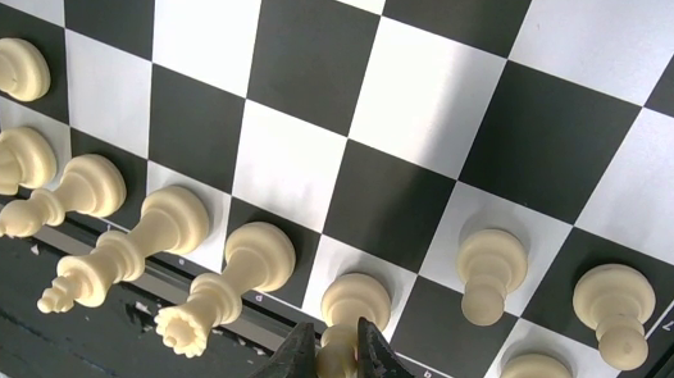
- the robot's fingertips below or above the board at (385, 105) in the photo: below
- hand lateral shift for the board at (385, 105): 0.6 inches to the right
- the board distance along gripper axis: 1.9 inches
